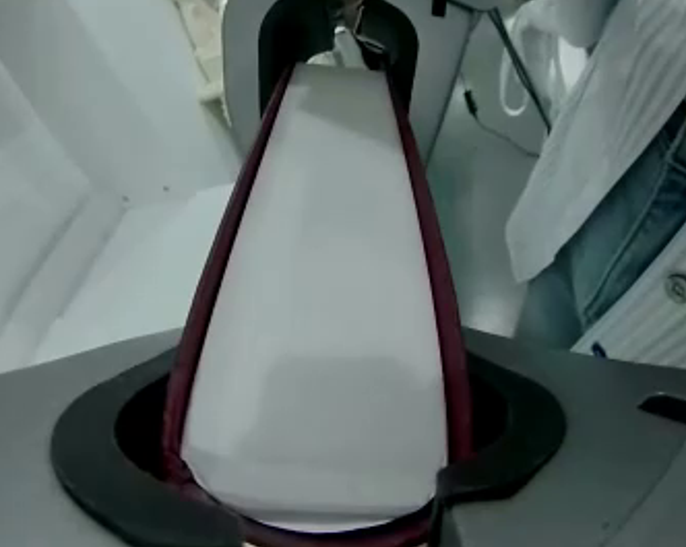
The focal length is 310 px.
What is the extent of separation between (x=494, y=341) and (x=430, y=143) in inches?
3.23

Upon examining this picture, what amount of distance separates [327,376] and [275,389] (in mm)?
11

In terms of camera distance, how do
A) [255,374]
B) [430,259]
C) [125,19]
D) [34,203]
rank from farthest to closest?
[125,19], [34,203], [430,259], [255,374]

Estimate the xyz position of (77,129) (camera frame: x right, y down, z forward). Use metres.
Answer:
(-0.521, -0.247, 0.436)

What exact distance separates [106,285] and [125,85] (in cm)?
37.1

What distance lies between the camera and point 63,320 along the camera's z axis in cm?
47.3

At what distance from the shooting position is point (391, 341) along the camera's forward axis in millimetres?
73

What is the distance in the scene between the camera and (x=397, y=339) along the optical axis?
73 millimetres

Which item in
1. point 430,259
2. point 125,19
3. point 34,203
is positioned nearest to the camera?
point 430,259

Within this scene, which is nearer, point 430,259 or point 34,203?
point 430,259

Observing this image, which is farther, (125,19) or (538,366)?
(125,19)

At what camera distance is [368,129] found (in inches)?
4.18

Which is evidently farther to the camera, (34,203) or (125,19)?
(125,19)

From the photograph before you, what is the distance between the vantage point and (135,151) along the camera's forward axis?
19.34 inches

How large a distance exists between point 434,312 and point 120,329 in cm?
53.0

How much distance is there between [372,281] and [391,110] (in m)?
0.07

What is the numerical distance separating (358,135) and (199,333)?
82 millimetres

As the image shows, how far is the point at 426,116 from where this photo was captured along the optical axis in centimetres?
12.0

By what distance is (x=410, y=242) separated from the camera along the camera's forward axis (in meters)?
0.09

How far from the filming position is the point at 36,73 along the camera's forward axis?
32.7cm

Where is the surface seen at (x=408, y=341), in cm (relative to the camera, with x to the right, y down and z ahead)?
(1.4, 1.6, 7.3)

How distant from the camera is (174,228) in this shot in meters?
0.55

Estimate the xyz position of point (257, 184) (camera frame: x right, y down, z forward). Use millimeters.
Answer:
(-27, -27, 92)
